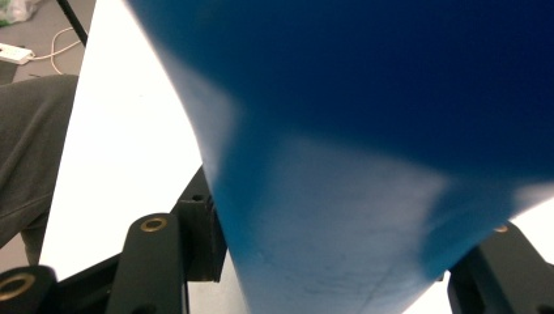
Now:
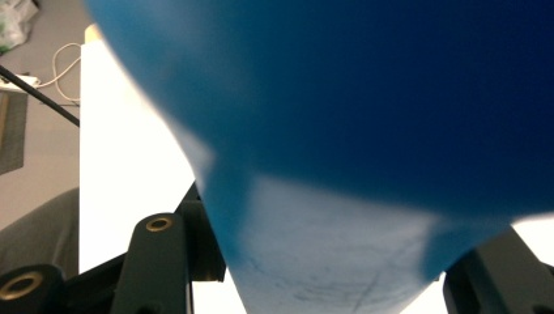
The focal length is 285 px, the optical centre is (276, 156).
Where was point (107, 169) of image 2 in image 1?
[125, 21]
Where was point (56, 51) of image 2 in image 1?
[58, 32]
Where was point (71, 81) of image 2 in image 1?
[68, 60]
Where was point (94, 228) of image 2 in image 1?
[101, 62]
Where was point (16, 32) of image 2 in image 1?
[20, 9]
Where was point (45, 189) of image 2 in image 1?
hidden
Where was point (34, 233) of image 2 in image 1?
[13, 98]
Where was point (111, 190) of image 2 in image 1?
[128, 35]
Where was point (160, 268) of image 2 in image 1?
on the gripper
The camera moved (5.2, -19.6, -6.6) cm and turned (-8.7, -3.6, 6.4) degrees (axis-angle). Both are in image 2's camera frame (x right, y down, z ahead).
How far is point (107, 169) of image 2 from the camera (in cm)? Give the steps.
In image 1: (125, 21)
Lens distortion: small
With the camera's turn undone = (125, 21) rotated by (8.7, 3.6, -6.4) degrees = (119, -12)
Parallax in y = -12 - 169 = -181 px
Pixels from centre = -12 - 156 = -168 px
Depth = (focal length * move down - pixels from centre * move ahead) / parallax = (285 * (-19.6) - (-168) * (-6.6)) / (-181) = (-5586 - 1108.8) / (-181) = -6694.8 / (-181) = 37.0 cm
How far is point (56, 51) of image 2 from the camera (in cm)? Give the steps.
In image 1: (58, 32)
Lens distortion: small
With the camera's turn undone = (58, 32) rotated by (8.7, 3.6, -6.4) degrees = (56, 10)
Parallax in y = 10 - 51 = -41 px
Pixels from centre = 10 - 156 = -146 px
Depth = (focal length * move down - pixels from centre * move ahead) / parallax = (285 * (-19.6) - (-146) * (-6.6)) / (-41) = (-5586 - 963.6) / (-41) = -6549.6 / (-41) = 159.7 cm
